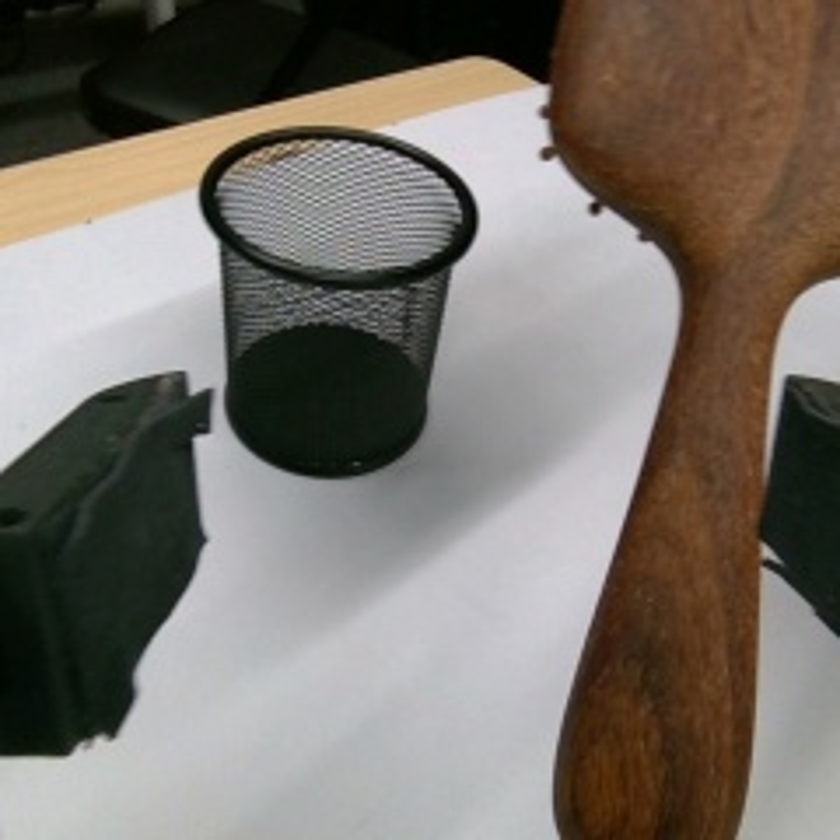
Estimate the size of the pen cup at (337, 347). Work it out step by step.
Real size ≈ 12.6 cm
Opposite edges: (337, 131), (337, 474)
Apparent size = 474 − 131 = 343 px
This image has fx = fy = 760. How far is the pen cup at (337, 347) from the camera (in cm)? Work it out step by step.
Distance from the camera = focal length × real size ÷ apparent size = 760 × 12.6 ÷ 343 = 27.9 cm
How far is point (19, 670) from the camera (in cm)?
6.9
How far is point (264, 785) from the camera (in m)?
0.216
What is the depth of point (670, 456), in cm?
12.3
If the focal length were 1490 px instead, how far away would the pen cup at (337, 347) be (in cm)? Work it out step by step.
Distance from the camera = focal length × real size ÷ apparent size = 1490 × 12.6 ÷ 343 = 54.7 cm
